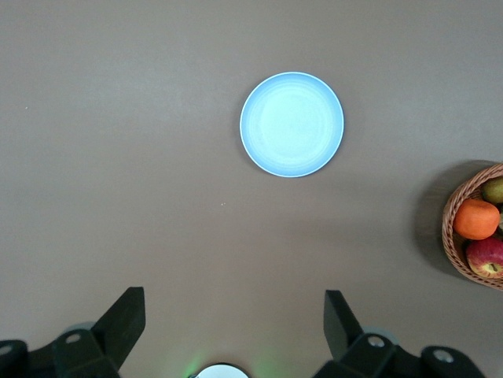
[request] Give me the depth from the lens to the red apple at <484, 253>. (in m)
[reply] Around 0.552 m
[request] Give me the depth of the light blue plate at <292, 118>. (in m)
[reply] Around 0.601 m
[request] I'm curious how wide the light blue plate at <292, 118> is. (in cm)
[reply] Around 19.7 cm
